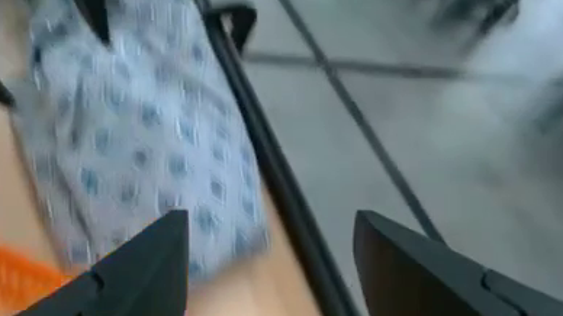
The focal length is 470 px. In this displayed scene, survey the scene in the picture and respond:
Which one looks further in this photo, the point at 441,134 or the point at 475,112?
the point at 475,112

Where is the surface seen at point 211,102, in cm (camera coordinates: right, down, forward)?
(-5.8, -4.6, 37.9)

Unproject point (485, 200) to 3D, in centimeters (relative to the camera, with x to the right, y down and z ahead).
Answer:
(87.7, 18.5, 214.2)

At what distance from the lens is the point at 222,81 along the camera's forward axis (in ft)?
1.345

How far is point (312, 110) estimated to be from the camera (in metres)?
1.992

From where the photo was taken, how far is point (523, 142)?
2630mm

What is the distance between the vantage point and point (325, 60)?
7.489 feet

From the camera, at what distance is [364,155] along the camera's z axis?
196.5 cm

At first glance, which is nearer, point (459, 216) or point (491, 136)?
point (459, 216)

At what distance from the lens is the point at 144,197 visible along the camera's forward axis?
303 mm

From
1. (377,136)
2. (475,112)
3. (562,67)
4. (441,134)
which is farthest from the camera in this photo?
(562,67)

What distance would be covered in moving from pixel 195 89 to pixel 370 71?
212.0 cm

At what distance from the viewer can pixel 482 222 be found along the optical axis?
6.672 feet

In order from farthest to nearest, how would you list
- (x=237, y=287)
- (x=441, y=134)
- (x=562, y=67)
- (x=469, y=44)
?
(x=562, y=67) > (x=469, y=44) > (x=441, y=134) > (x=237, y=287)

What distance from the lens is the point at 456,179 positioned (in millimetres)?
2148

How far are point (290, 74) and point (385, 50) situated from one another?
0.785m

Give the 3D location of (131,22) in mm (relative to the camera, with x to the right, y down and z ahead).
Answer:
(-129, -116, 389)

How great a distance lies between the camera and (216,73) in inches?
16.06

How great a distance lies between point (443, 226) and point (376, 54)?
1.056 m

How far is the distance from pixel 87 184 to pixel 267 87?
168.1 centimetres

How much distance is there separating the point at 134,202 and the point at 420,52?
2.706 metres

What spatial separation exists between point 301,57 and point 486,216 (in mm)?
1060

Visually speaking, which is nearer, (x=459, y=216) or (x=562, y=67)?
(x=459, y=216)
